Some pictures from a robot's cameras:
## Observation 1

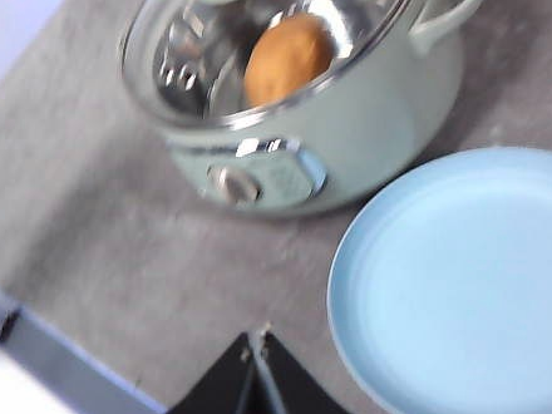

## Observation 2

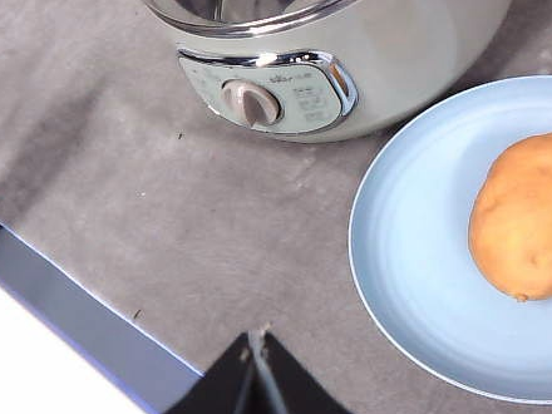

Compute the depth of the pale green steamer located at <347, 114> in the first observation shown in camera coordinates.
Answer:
369 millimeters
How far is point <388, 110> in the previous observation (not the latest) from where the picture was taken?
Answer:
382 millimeters
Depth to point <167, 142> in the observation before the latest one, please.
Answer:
423 millimeters
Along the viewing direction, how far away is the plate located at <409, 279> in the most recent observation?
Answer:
361 millimeters
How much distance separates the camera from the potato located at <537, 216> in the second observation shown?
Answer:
293 millimeters
